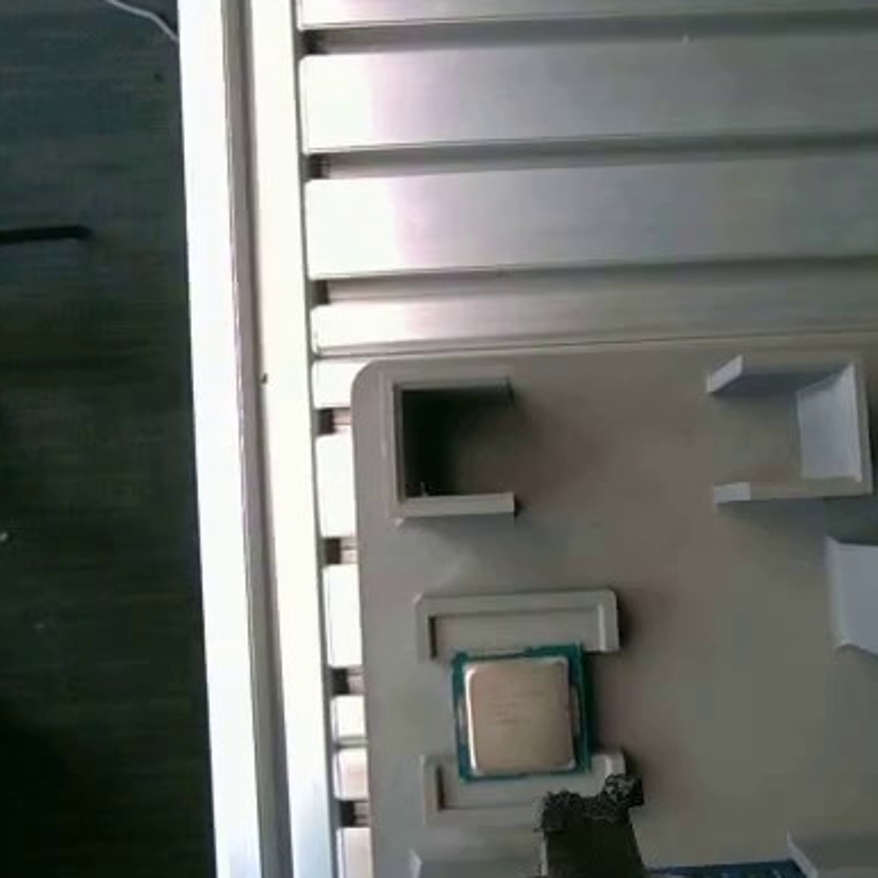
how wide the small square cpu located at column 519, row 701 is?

3.7 cm

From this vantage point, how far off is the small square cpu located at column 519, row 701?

25.6 cm

